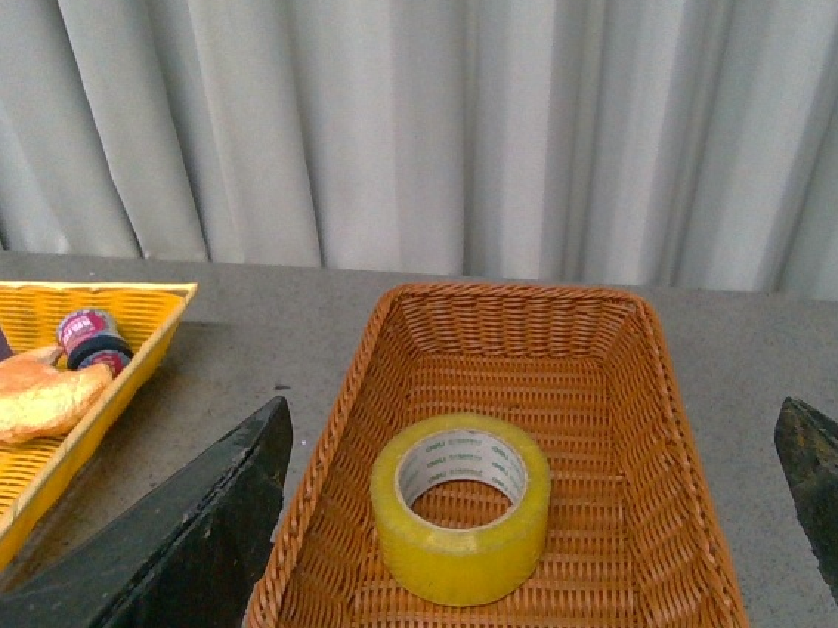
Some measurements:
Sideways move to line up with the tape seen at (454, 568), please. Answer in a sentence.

Measured left/right from the fingertips, the tape sits 1.9 centimeters to the left.

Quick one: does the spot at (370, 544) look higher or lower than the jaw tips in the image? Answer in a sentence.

The spot at (370, 544) is lower in the image.

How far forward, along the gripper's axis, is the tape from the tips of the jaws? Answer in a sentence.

The approach depth from the fingertips to the tape is about 12.5 centimeters.

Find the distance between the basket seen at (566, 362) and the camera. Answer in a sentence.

The range from the camera to the basket seen at (566, 362) is 53.6 centimeters.

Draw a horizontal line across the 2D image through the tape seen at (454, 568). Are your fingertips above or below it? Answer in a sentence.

In the 2D image, the fingertips are above the tape seen at (454, 568).

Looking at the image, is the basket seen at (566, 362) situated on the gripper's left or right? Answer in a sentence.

Relative to my fingers, the basket seen at (566, 362) is on my right.

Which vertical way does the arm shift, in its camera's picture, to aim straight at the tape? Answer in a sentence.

To line up on the tape, the camera view shows the gripper should go down.

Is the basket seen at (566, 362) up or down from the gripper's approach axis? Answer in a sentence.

In the end effector's frame, pointing straight at the basket seen at (566, 362) requires the gripper to move down.

